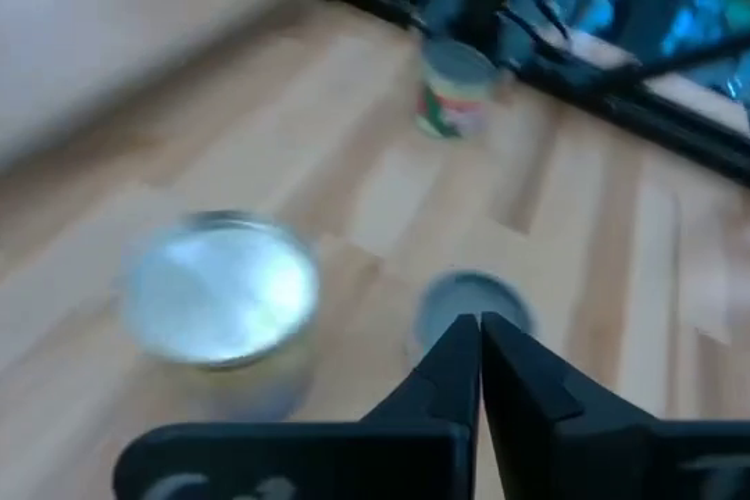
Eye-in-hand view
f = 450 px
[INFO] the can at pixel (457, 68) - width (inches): 2.4
